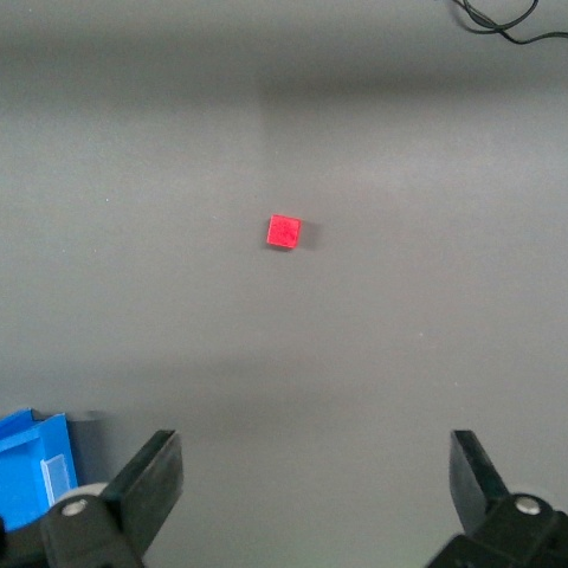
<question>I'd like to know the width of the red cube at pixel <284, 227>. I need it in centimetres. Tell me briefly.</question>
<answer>It measures about 3.8cm.</answer>
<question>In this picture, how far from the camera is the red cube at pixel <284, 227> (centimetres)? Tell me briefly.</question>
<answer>Close to 59.8cm.</answer>
